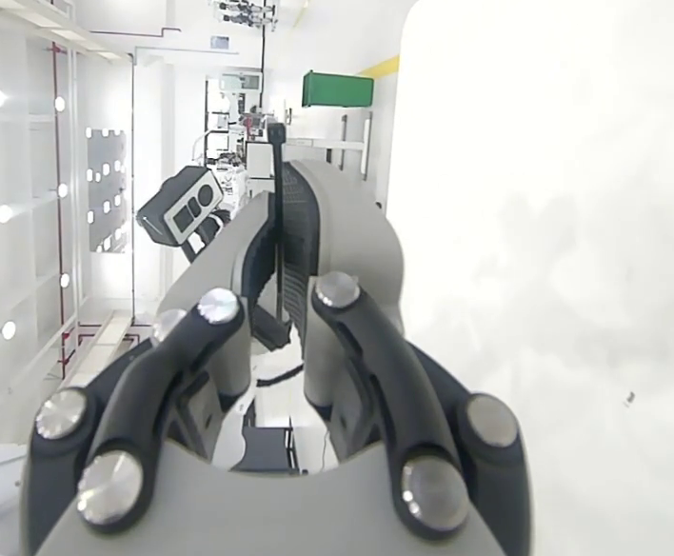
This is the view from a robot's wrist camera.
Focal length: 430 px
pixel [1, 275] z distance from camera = 197.1 in
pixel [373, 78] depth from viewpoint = 105.9 in
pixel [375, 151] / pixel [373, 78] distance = 19.9 in
